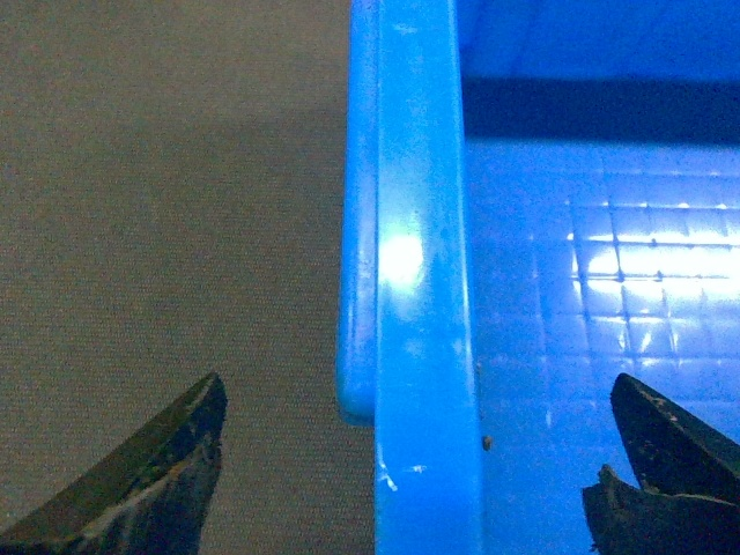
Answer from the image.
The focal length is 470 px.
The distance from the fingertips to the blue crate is 0.17 metres.
